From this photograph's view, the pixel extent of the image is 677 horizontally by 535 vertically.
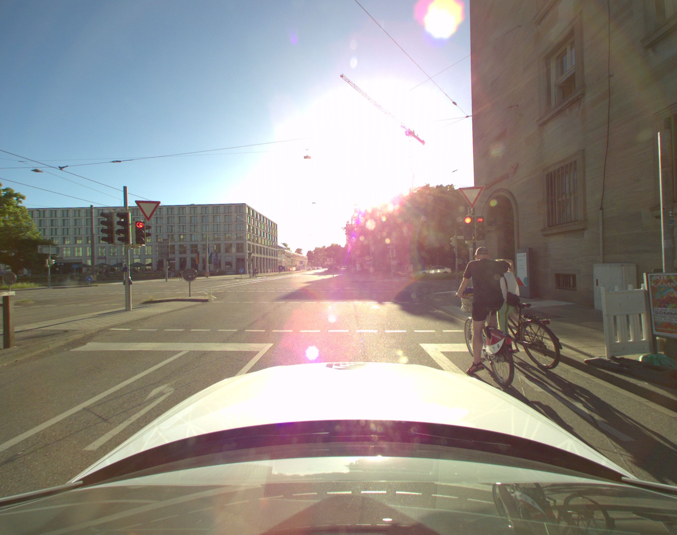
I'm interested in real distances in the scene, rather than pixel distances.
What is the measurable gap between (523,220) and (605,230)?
344 cm

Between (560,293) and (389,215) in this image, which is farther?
(389,215)

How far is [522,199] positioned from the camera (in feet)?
34.7

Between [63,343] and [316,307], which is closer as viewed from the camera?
[63,343]

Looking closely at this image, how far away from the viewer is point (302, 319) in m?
7.69

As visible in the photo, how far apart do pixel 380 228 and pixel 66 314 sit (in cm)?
4148

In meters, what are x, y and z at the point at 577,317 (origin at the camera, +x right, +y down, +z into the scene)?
(6.03, 1.31, 6.53)

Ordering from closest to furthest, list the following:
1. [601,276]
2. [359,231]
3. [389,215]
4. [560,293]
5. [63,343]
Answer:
[63,343], [601,276], [560,293], [389,215], [359,231]

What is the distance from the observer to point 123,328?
6550 millimetres

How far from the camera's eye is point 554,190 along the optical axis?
9050 millimetres

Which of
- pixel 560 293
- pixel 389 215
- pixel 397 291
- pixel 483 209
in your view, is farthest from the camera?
pixel 389 215

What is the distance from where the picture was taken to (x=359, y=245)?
4764 cm

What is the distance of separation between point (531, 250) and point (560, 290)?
5.74 feet

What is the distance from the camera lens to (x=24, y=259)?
37850 millimetres

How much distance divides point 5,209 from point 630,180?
235ft

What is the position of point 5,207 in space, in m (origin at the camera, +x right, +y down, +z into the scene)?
(-51.68, -8.87, 38.75)

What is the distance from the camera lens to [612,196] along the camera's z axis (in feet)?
23.1

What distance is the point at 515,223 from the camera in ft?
36.0

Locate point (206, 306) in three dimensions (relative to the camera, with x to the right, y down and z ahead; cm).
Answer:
(-553, 162, 1027)

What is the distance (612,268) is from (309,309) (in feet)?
29.5

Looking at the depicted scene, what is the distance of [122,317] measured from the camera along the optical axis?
7.97 meters

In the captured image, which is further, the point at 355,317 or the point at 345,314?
the point at 345,314

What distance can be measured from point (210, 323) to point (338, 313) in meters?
3.83
